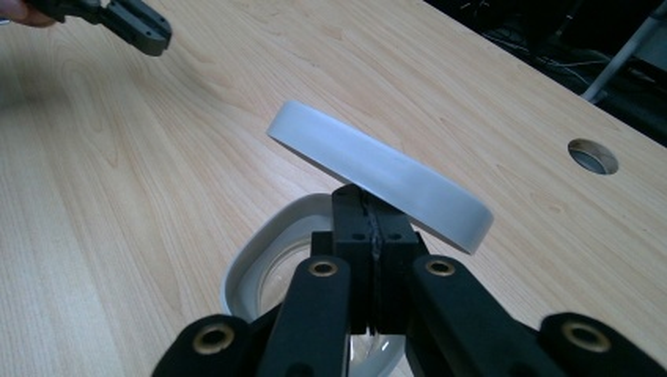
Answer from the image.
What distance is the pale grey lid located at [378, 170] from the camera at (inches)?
3.5 inches
